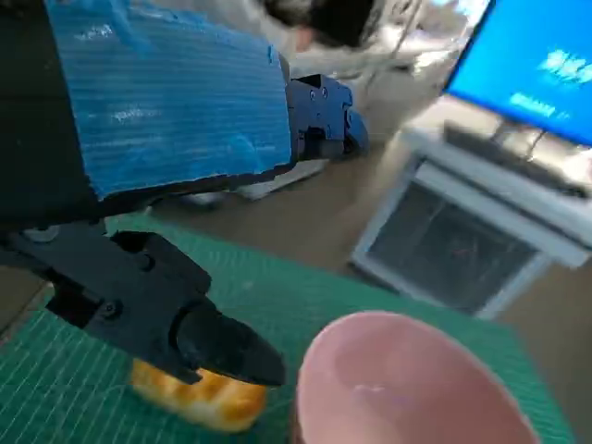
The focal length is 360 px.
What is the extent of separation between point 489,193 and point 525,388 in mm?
670

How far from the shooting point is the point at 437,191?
41.15 inches

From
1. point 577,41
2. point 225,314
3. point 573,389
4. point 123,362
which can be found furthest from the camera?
point 573,389

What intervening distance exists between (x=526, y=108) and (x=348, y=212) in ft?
3.379

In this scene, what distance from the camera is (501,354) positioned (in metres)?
0.485

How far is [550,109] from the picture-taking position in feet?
3.275

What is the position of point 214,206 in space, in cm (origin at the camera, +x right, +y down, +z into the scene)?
(-34.5, -7.6, 155.6)

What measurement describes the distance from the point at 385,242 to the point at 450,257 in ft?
0.807

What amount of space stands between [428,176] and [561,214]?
0.343m

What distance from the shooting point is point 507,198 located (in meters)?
0.975

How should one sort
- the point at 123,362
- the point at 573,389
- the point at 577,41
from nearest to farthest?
1. the point at 123,362
2. the point at 577,41
3. the point at 573,389

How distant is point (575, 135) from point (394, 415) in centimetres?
106.6

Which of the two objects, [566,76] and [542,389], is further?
[566,76]

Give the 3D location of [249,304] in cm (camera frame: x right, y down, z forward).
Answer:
(-5.1, 9.0, 40.5)

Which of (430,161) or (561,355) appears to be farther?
(561,355)

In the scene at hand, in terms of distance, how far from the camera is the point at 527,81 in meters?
0.975

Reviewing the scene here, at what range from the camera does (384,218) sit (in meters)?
1.381

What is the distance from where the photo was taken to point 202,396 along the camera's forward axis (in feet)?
0.844

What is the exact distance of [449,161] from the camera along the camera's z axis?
977 mm

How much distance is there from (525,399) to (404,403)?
20.3 centimetres

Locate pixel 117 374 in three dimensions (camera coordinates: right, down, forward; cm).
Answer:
(-14.5, 12.2, 29.4)

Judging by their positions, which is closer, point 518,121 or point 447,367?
point 447,367

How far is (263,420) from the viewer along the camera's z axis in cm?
30.9
